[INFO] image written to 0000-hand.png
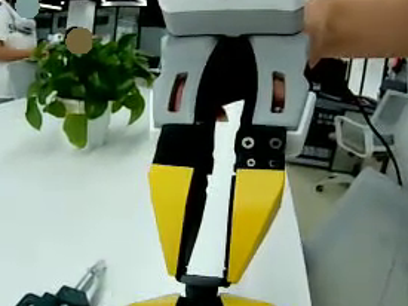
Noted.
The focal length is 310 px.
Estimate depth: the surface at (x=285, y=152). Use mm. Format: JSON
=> {"answer_mm": 138}
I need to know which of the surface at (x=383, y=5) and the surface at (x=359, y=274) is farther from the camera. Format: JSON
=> {"answer": "surface at (x=359, y=274)"}
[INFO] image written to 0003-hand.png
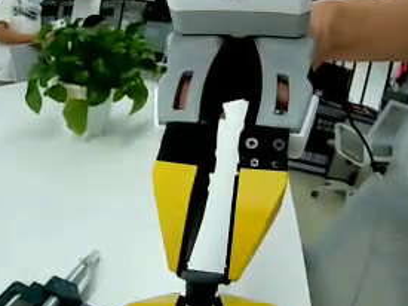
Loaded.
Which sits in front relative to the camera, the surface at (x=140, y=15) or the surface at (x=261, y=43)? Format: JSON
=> {"answer": "surface at (x=261, y=43)"}
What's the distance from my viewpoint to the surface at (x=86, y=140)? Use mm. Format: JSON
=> {"answer_mm": 742}
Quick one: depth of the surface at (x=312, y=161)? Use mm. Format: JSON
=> {"answer_mm": 3032}
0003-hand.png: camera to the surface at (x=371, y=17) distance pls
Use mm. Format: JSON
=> {"answer_mm": 232}
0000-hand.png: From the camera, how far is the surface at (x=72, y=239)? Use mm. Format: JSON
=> {"answer_mm": 415}
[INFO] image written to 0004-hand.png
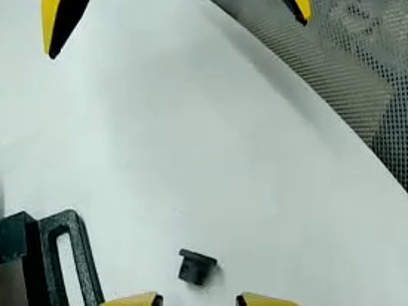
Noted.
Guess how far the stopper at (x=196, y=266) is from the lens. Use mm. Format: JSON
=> {"answer_mm": 142}
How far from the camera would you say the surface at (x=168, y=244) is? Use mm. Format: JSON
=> {"answer_mm": 164}
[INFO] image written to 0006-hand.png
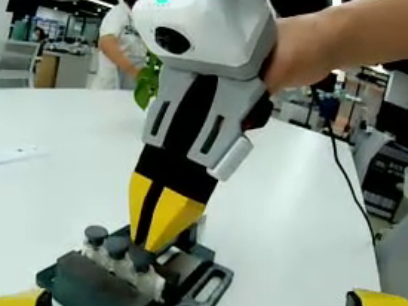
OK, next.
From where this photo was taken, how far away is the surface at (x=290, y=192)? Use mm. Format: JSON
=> {"answer_mm": 662}
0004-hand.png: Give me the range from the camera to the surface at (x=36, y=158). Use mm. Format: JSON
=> {"answer_mm": 213}
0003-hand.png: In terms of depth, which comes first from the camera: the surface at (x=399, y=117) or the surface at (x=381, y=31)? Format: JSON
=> {"answer": "surface at (x=381, y=31)"}
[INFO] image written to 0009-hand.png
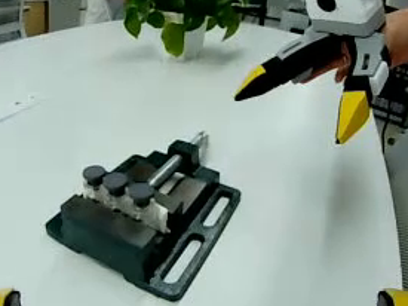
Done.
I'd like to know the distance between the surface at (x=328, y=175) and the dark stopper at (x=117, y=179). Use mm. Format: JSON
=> {"answer_mm": 288}
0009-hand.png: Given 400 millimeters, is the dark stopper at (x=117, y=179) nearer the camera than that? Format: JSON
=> {"answer": true}
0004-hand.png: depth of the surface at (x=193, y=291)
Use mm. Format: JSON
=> {"answer_mm": 146}
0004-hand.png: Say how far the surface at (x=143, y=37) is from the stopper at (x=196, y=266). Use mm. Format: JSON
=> {"answer_mm": 249}
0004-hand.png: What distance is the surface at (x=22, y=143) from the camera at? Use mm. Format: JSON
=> {"answer_mm": 225}
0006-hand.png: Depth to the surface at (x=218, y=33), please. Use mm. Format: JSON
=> {"answer_mm": 165}
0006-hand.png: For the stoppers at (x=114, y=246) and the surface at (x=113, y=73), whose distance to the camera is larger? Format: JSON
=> {"answer": "surface at (x=113, y=73)"}
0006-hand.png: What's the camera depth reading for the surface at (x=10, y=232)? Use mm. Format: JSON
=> {"answer_mm": 286}
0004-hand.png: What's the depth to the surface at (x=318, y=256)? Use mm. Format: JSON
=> {"answer_mm": 152}
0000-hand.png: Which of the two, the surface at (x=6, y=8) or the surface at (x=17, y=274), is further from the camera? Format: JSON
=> {"answer": "surface at (x=6, y=8)"}
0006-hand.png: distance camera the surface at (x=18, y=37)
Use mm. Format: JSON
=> {"answer_mm": 3361}
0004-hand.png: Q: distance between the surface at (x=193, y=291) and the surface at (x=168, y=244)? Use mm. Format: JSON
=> {"answer_mm": 30}
